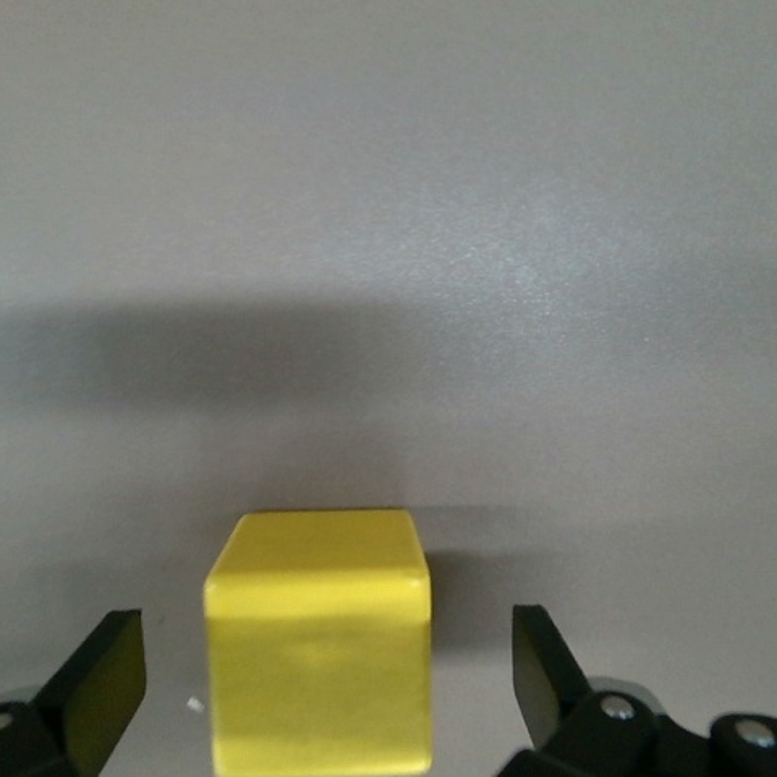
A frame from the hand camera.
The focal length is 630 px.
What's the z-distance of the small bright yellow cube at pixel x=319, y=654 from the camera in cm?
13.8
